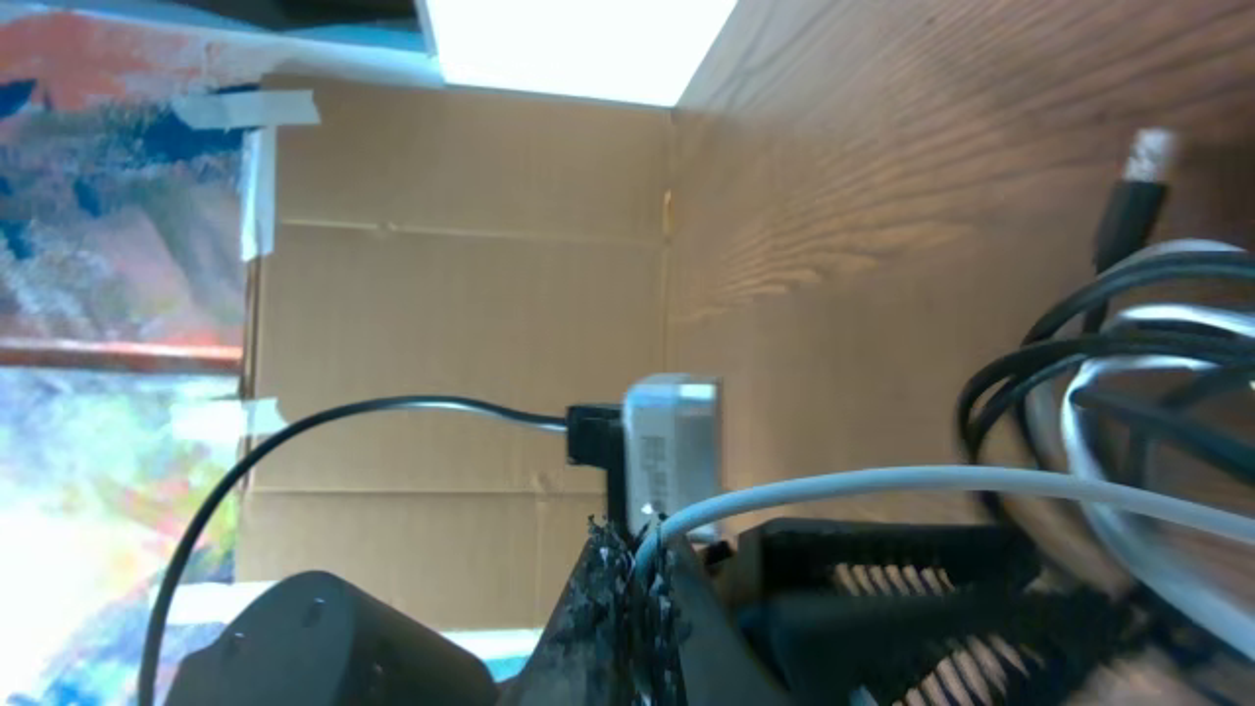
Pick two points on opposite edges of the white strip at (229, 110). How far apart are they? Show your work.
True size ≈ 18.5 cm
Endpoints: (175, 113), (314, 106)
Size in pixels = √((314 − 175)² + (113 − 106)²) = 139 px
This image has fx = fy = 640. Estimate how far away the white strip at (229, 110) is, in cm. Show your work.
Distance = focal length × true size ÷ size in pixels = 640 × 18.5 ÷ 139 = 85.2 cm
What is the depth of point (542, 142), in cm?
95.2
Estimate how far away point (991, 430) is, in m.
0.299
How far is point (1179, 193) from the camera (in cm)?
21.8
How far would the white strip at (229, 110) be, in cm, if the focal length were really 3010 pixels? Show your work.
Distance = focal length × true size ÷ size in pixels = 3010 × 18.5 ÷ 139 = 400.6 cm
